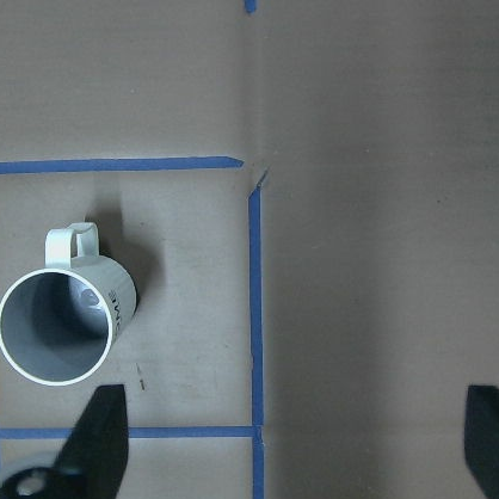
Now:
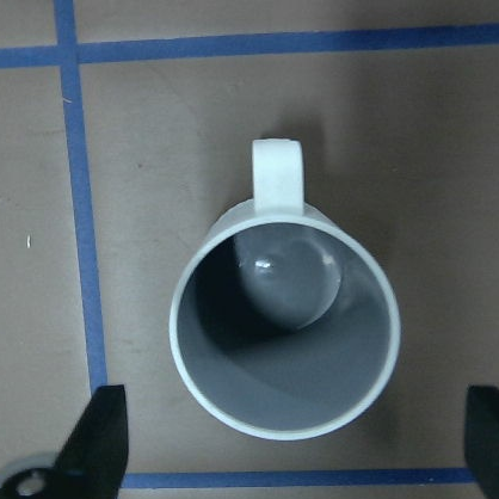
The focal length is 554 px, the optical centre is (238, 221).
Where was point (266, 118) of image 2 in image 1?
[89, 208]
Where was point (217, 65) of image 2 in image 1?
[60, 176]
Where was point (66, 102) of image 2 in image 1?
out of view
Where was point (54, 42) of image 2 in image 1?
out of view
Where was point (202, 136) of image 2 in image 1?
[51, 218]
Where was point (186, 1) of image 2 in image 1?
[41, 141]
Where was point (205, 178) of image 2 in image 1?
hidden
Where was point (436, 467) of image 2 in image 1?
[200, 427]
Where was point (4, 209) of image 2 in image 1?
out of view
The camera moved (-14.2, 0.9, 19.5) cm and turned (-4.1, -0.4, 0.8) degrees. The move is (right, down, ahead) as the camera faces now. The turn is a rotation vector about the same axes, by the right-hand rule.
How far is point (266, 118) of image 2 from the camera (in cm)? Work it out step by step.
Match in image 1: (89, 208)
Lens distortion: small
Corrected for the turn = (89, 208) rotated by (4.1, 0.4, -0.8) degrees = (92, 170)
Shift in x = 92 - 266 = -174 px
Pixels from centre = 92 - 238 = -146 px
Depth = (focal length * move right - pixels from centre * move ahead) / shift = (554 * (-14.2) - (-146) * 19.5) / (-174) = (-7866.8 - (-2847)) / (-174) = -5019.8 / (-174) = 28.8 cm
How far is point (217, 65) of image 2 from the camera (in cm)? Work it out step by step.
Match in image 1: (60, 176)
Lens distortion: small
Corrected for the turn = (60, 176) rotated by (4.1, 0.4, -0.8) degrees = (62, 138)
Shift in x = 62 - 217 = -155 px
Pixels from centre = 62 - 238 = -176 px
Depth = (focal length * move right - pixels from centre * move ahead) / shift = (554 * (-14.2) - (-176) * 19.5) / (-155) = (-7866.8 - (-3432)) / (-155) = -4434.8 / (-155) = 28.6 cm
